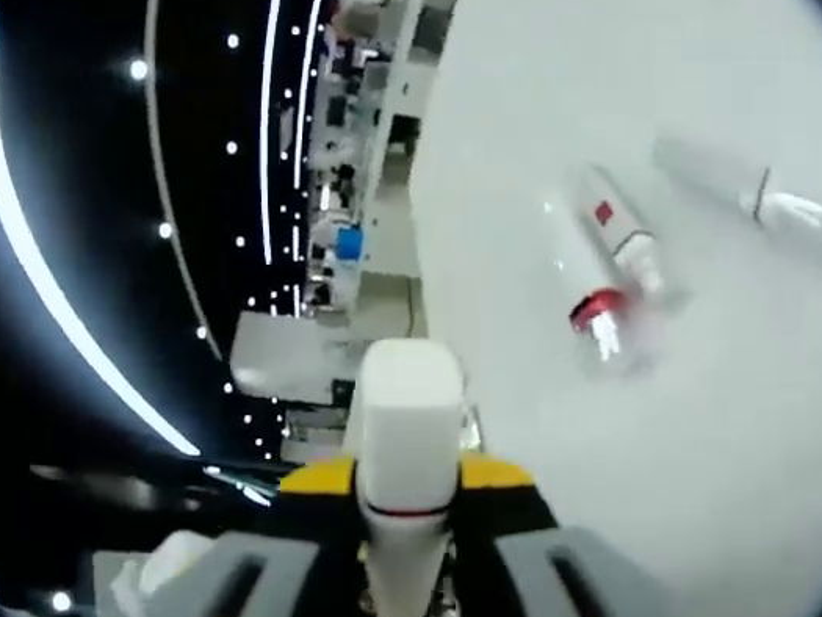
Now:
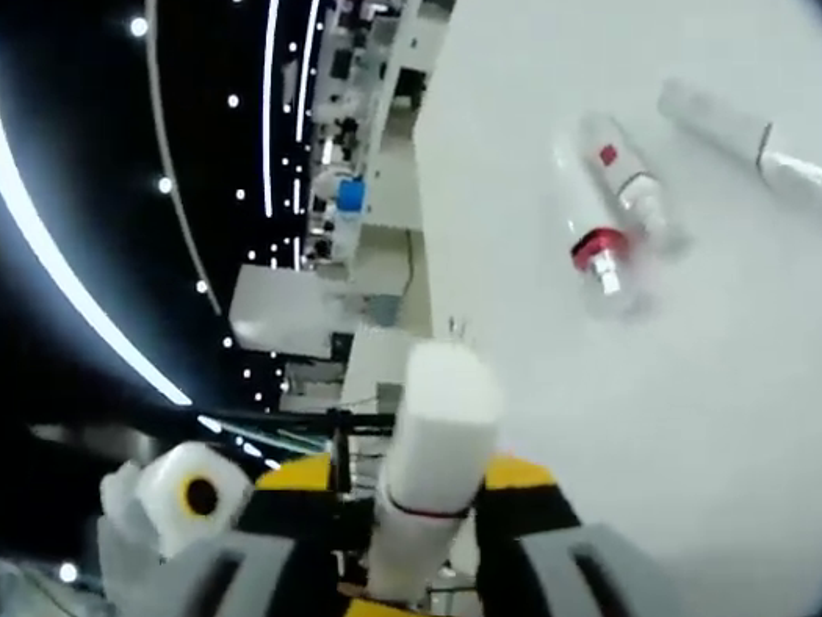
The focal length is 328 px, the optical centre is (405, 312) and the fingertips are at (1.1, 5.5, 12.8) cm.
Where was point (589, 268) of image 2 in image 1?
[588, 330]
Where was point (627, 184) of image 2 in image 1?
[623, 244]
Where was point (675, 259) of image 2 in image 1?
[673, 312]
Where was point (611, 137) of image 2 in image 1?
[606, 194]
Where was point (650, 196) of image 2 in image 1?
[647, 256]
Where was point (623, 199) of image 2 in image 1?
[620, 259]
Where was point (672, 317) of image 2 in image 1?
[671, 370]
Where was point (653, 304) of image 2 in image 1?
[653, 361]
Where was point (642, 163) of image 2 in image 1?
[638, 220]
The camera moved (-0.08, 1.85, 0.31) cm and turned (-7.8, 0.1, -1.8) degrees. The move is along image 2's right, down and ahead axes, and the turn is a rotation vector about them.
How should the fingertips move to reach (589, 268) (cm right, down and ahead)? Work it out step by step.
Same point in image 1: (588, 330)
Lens distortion: too large to triangulate
Depth ≈ 19.7 cm
Right of the camera ≈ 12.5 cm
Down from the camera ≈ -3.0 cm
From the fingertips = (right, down, depth) − fingertips = (12.5, -3.0, 19.7) − (1.1, 5.5, 12.8) = (11.4, -8.5, 6.9) cm
Between the fingers? no
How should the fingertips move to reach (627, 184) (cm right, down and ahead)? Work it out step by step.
Same point in image 1: (623, 244)
Lens distortion: too large to triangulate
Depth ≈ 15.8 cm
Right of the camera ≈ 13.7 cm
Down from the camera ≈ -8.0 cm
From the fingertips = (right, down, depth) − fingertips = (13.7, -8.0, 15.8) − (1.1, 5.5, 12.8) = (12.6, -13.5, 3.0) cm
Between the fingers? no
